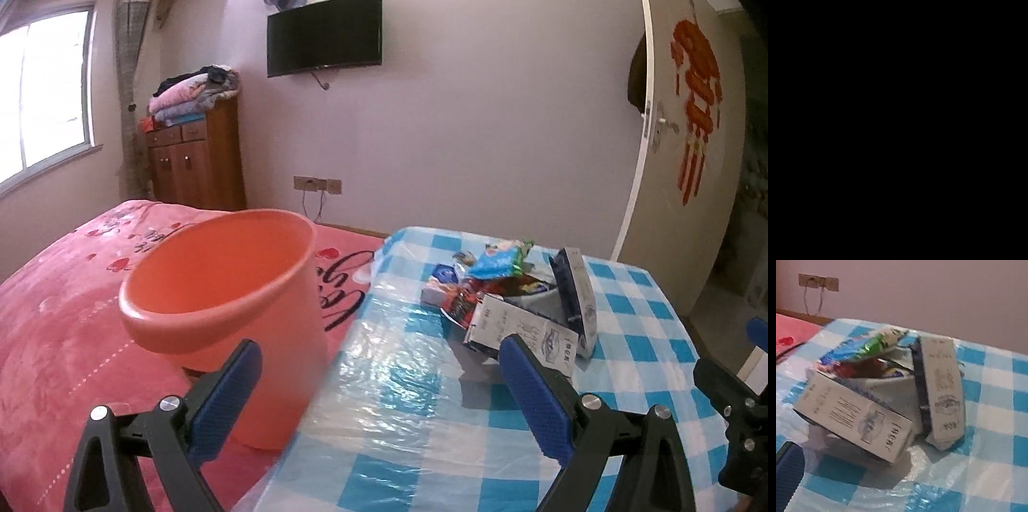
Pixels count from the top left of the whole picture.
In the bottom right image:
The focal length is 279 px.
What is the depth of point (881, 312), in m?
1.757
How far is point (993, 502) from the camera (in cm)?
28.3
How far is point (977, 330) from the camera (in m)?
1.615
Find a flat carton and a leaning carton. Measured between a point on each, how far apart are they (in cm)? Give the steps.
Flat carton: pixel (859, 419), depth: about 30.5 cm
Leaning carton: pixel (940, 401), depth: about 34.4 cm
Offset across the image: about 9.5 cm
Depth offset = 34.4 - 30.5 = 3.9 cm
Straight-line distance = sqrt(offset across the image^2 + depth offset^2) = sqrt(9.5^2 + 3.9^2) = 10.3 cm
